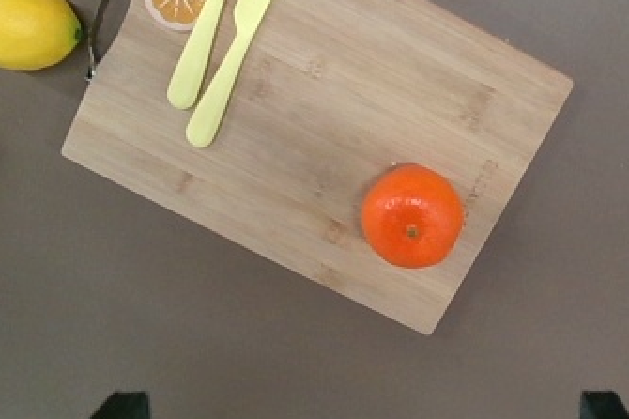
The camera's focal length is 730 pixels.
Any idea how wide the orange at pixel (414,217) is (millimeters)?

It measures about 72 millimeters.

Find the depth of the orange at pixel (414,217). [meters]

0.514 meters, roughly.

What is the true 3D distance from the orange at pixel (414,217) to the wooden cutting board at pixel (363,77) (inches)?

Estimated: 4.5 inches.

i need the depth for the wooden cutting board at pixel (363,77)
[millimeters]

It's roughly 554 millimeters from the lens.

